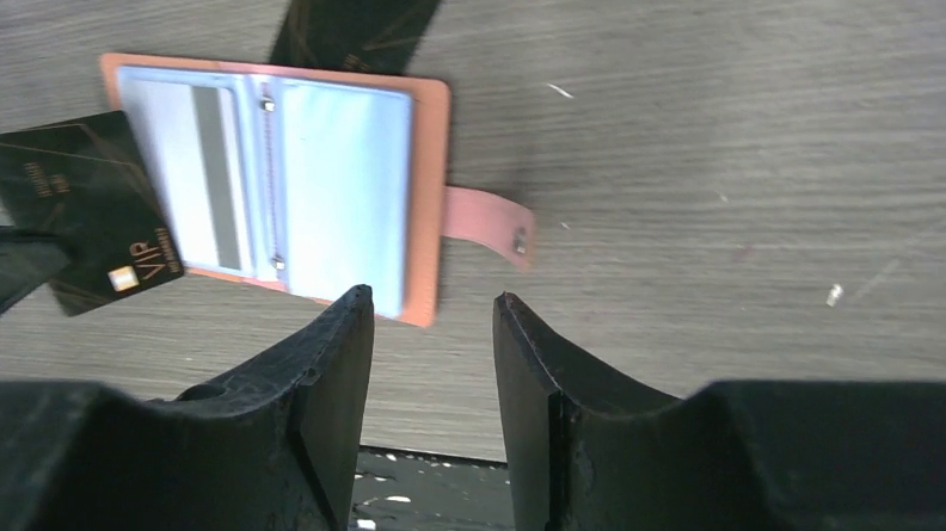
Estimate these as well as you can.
> Distance of the black credit card at (65, 167) from the gripper fingertips? (in centimeters)
17.3 cm.
